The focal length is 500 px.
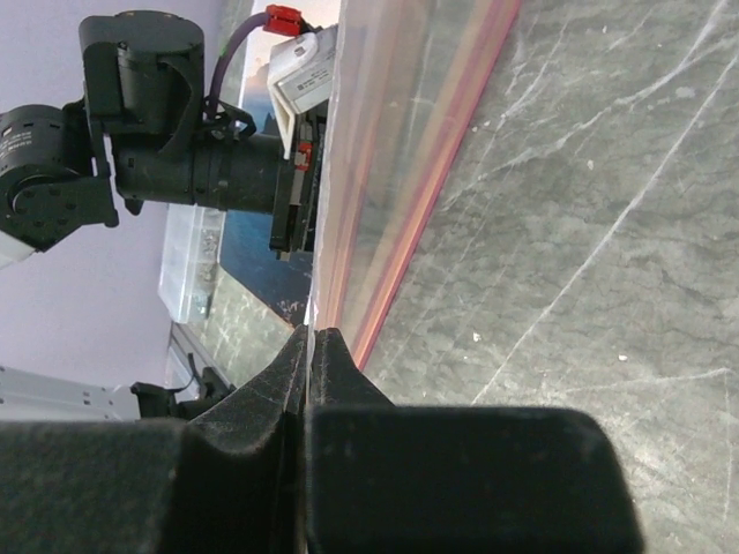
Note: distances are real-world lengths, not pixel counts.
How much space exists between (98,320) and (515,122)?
75.3 centimetres

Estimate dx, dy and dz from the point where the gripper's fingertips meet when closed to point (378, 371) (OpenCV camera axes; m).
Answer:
(0.022, 0.063, 0.283)

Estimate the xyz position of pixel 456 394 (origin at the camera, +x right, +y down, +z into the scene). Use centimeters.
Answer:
(6.2, 8.4, 36.2)

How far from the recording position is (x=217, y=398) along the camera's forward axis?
0.678 metres

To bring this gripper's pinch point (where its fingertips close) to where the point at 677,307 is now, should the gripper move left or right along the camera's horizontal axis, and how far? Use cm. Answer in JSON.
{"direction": "right", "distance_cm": 16.6}

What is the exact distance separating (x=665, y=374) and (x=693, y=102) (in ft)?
0.440

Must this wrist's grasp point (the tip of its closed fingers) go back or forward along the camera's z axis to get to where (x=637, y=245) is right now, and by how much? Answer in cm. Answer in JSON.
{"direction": "forward", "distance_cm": 12.0}

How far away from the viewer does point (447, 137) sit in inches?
14.65

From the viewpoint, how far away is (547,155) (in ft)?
1.023

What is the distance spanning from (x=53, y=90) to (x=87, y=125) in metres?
0.476

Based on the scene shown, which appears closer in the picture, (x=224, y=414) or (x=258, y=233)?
(x=224, y=414)

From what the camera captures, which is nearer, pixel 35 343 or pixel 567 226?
pixel 567 226

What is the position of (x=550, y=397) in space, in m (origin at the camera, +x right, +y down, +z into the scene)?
(0.107, 0.072, 0.305)

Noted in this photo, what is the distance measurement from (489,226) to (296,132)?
0.143 m

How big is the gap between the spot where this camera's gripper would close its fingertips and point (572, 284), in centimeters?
19.9

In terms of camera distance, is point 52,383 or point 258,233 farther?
point 258,233

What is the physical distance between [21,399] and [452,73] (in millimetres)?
477

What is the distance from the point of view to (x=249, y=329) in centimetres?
63.9

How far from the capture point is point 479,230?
35.1 cm

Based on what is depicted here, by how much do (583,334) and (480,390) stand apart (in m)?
0.085

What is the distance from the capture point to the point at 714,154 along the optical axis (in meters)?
0.244

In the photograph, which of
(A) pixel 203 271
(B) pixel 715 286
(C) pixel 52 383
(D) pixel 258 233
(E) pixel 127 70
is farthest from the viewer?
(A) pixel 203 271

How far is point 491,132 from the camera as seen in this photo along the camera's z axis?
0.346m

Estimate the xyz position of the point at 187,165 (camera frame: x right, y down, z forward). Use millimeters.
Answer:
(-119, -73, 320)

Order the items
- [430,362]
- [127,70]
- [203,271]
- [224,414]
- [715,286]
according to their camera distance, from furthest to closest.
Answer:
1. [203,271]
2. [430,362]
3. [127,70]
4. [715,286]
5. [224,414]

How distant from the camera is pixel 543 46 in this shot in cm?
31.6

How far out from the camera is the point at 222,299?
719mm
